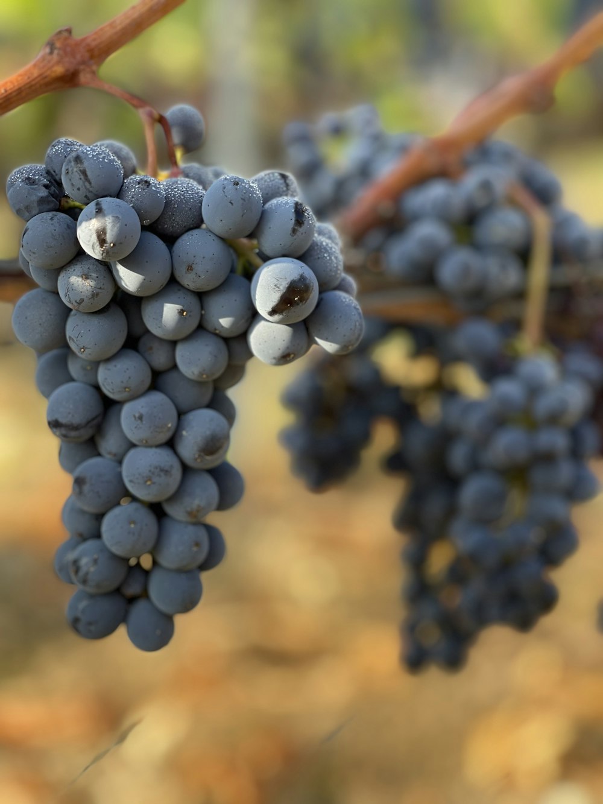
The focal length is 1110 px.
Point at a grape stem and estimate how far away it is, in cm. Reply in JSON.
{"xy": [535, 266], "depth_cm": 42.4}
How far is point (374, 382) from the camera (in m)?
0.474
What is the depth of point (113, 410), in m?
0.279
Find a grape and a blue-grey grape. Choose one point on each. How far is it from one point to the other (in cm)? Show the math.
Grape: at (284, 291), depth ≈ 24.7 cm
Blue-grey grape: at (144, 267), depth ≈ 25.2 cm
Difference in the image plane ≈ 3.3 cm
Depth difference = 25.2 - 24.7 = 0.5 cm
Straight-line distance = √(difference in the image plane² + depth difference²) = √(3.3² + 0.5²) = 3.3 cm
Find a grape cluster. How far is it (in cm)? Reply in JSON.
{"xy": [159, 354], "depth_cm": 27.1}
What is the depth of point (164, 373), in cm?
27.6
